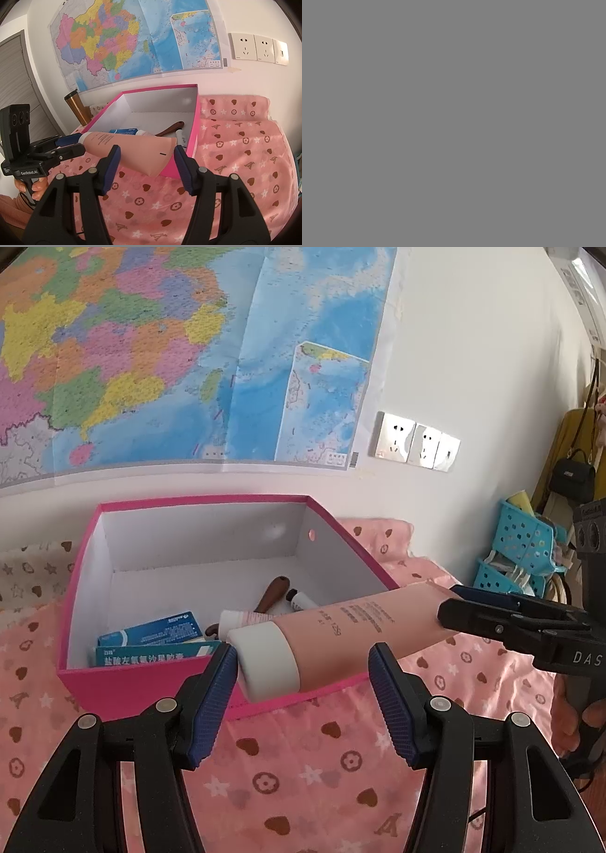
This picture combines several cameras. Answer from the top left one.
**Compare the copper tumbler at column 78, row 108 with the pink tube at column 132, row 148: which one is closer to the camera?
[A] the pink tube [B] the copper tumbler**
A

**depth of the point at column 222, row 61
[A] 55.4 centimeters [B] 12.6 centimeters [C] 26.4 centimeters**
C

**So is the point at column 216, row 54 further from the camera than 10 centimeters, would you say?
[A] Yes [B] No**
A

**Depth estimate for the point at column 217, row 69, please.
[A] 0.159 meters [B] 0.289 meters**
B

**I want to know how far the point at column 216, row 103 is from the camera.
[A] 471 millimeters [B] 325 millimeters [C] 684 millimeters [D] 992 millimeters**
B

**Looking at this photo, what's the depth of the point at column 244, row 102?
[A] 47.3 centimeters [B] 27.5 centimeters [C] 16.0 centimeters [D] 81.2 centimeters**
B

